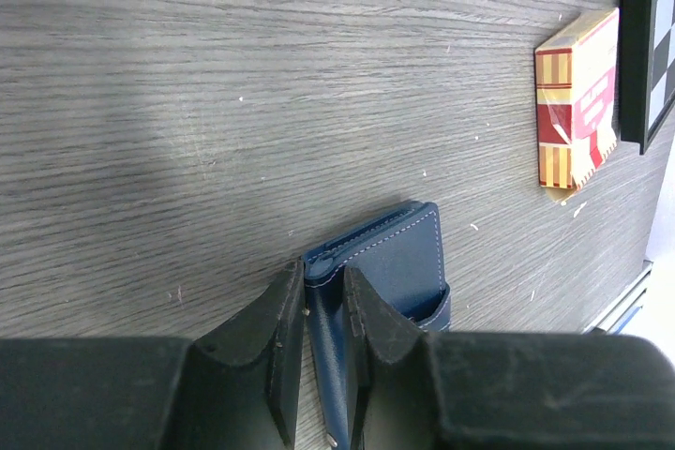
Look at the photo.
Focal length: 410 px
[request] Is the red-orange banded pack at pixel [577, 98] left or right of the gripper, and by how much?
[reply] right 149mm
[request] What is the forward (approach-axis) distance from the jaw tips to the red-orange banded pack at pixel [577, 98]?
[reply] about 124mm
